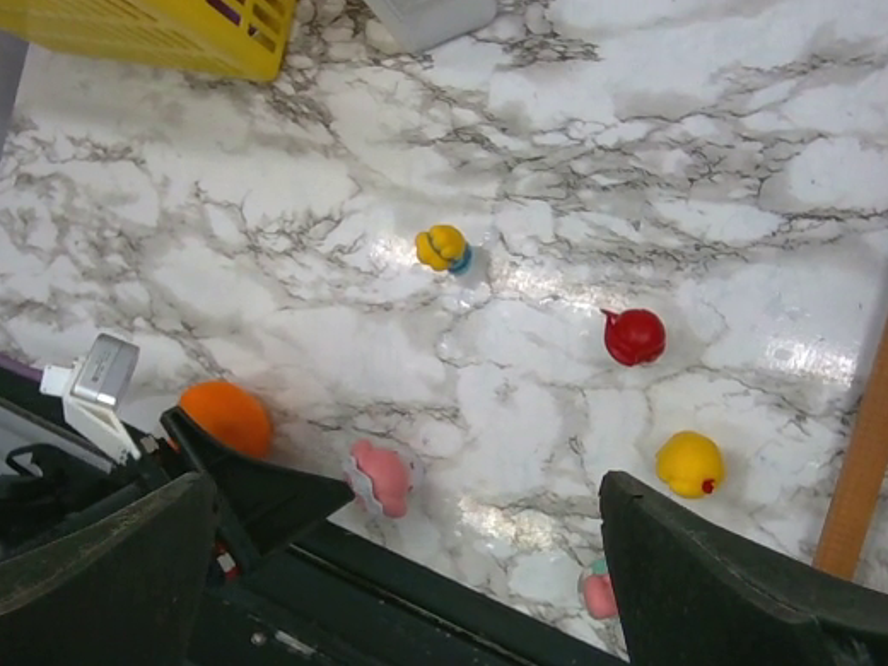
Query: How far ahead of the fingertips, along the approach axis, is the pink toy located at [600, 596]?
(A) 1.6 inches (B) 3.2 inches (C) 2.3 inches (D) 1.2 inches
Result: (B)
Query: What lateral offset do the fingertips have to make up to be aligned with the pink toy located at [600, 596]?
(A) 4.1 inches to the left (B) 4.1 inches to the right
Result: (B)
Query: Is the yellow toy located at [690, 460] positioned to the left or right of the gripper in this frame?
(A) right (B) left
Result: (A)
Query: Please say distance from gripper finger tip until the orange ball.
(A) 28.9 inches (B) 57.2 inches (C) 14.6 inches (D) 7.4 inches
Result: (C)
